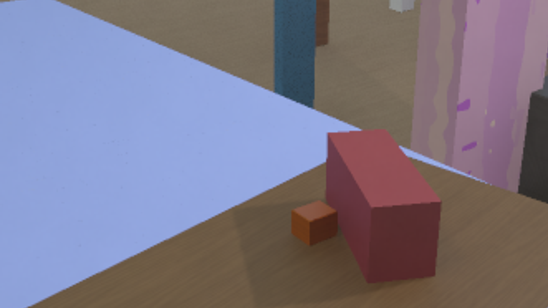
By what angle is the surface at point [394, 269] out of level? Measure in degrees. 90°
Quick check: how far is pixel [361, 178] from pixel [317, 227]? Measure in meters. 0.05 metres
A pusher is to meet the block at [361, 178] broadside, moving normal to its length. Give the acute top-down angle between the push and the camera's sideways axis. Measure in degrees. 9°
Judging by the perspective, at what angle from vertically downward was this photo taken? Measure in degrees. 66°
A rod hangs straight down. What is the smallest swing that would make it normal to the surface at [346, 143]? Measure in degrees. 1°
